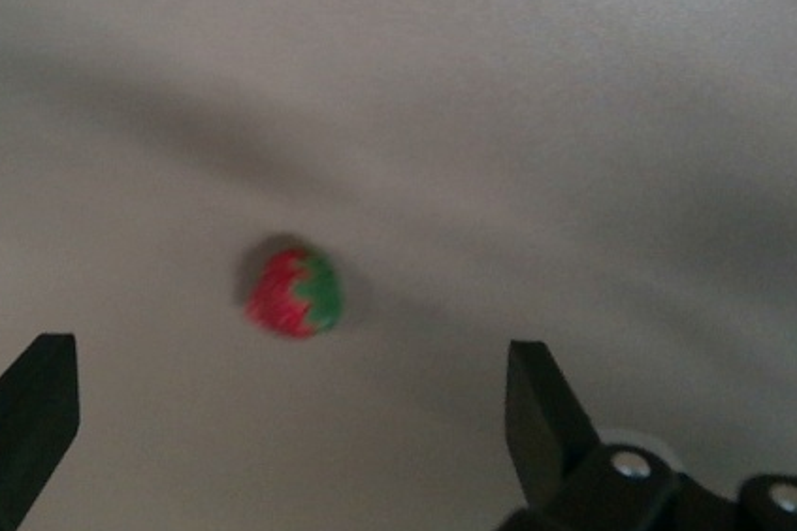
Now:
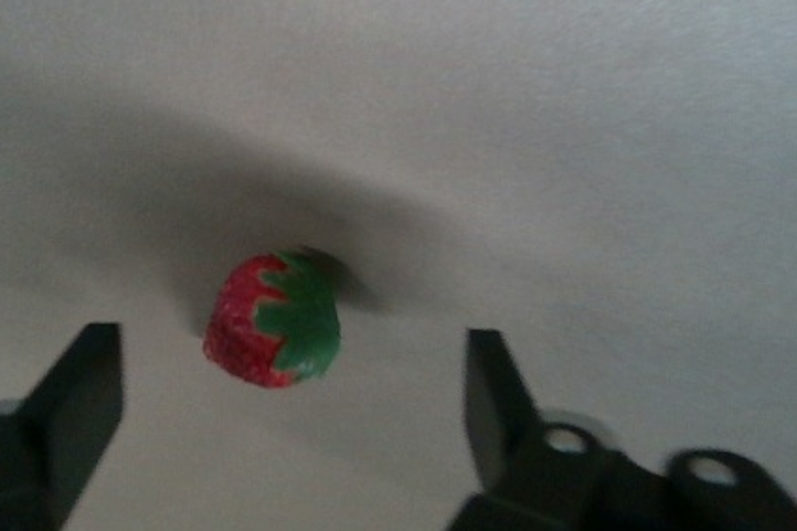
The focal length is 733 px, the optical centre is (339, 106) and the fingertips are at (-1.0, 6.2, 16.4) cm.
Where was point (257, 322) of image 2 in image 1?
[287, 299]
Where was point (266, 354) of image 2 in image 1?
[293, 318]
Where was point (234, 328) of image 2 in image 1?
[270, 304]
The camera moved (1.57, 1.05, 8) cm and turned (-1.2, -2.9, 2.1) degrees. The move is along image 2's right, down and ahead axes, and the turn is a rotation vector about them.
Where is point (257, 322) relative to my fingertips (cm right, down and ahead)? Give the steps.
Same point in image 1: (287, 299)
Lens distortion: small
With the camera's turn undone = (287, 299) rotated by (1.2, 2.9, -2.1) degrees = (331, 283)
Shift in x = 331 - 257 = 74 px
Pixels from centre = 331 - 339 = -8 px
Depth = (focal length * move right - pixels from centre * move ahead) / shift = (733 * 1.57 - (-8) * 8) / 74 = (1150.81 - (-64)) / 74 = 1214.81 / 74 = 16.4 cm
Right of the camera = (x - centre x) * depth / focal length = (257 - 339) * 16.4 / 733 = -1.8 cm
Down from the camera = (y - centre y) * depth / focal length = (322 - 106) * 16.4 / 733 = 4.8 cm
Offset = (right, down, depth) - fingertips = (-1.8, 4.8, 16.4) - (-1.0, 6.2, 16.4) = (-0.8, -1.4, 0.0) cm
Is that point where the fingertips would close? maybe
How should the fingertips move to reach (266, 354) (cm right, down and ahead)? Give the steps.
Same point in image 1: (293, 318)
Lens distortion: small
With the camera's turn undone = (293, 318) rotated by (1.2, 2.9, -2.1) degrees = (338, 302)
Shift in x = 338 - 266 = 72 px
Pixels from centre = 338 - 339 = -1 px
Depth = (focal length * move right - pixels from centre * move ahead) / shift = (733 * 1.57 - (-1) * 8) / 72 = (1150.81 - (-8)) / 72 = 1158.81 / 72 = 16.1 cm
Right of the camera = (x - centre x) * depth / focal length = (266 - 339) * 16.1 / 733 = -1.6 cm
Down from the camera = (y - centre y) * depth / focal length = (354 - 106) * 16.1 / 733 = 5.4 cm
Offset = (right, down, depth) - fingertips = (-1.6, 5.4, 16.1) - (-1.0, 6.2, 16.4) = (-0.6, -0.8, -0.3) cm
Is that point where the fingertips would close? yes
